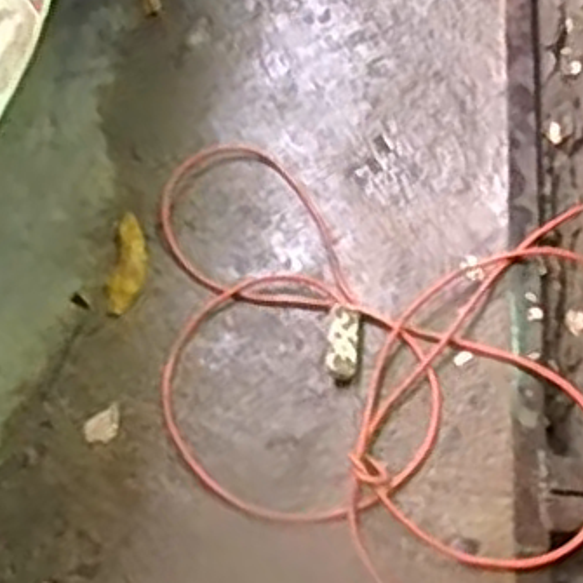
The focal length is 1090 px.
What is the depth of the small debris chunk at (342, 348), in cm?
160.8
